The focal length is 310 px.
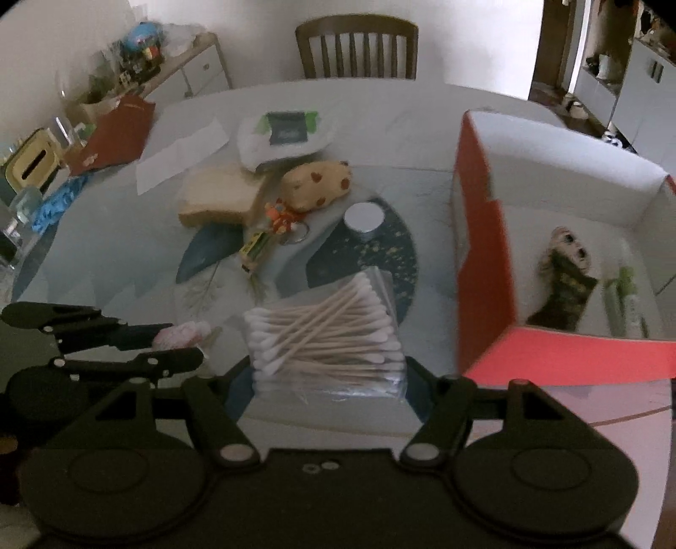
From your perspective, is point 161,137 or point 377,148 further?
point 161,137

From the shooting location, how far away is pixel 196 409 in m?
0.072

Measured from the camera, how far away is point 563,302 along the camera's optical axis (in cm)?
20.7

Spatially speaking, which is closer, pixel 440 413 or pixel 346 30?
pixel 440 413

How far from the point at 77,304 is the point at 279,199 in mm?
299

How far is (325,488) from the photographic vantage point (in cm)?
4.8

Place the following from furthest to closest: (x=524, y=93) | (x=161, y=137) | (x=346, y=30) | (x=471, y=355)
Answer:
(x=524, y=93)
(x=346, y=30)
(x=161, y=137)
(x=471, y=355)

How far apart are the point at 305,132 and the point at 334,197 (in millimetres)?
104

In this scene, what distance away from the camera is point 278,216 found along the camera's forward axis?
12.20 inches

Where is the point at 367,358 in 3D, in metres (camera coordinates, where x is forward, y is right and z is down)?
(0.132, 0.015, 0.030)

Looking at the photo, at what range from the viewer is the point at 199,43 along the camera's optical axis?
2.869ft

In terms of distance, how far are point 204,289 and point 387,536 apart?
0.293 meters

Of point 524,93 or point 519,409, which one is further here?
point 524,93

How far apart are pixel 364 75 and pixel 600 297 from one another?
117.0cm

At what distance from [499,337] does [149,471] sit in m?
0.158

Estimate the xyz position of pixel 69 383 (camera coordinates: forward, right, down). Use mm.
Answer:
(113, -133, 48)

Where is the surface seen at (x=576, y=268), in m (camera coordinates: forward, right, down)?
(0.219, 0.220, -0.018)

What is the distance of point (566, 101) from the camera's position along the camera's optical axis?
5.709ft

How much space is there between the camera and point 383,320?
14.1cm

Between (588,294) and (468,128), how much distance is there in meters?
0.178

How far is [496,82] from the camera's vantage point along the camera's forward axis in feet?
3.129

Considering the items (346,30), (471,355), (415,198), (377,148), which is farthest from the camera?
(346,30)

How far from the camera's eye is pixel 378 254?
291mm
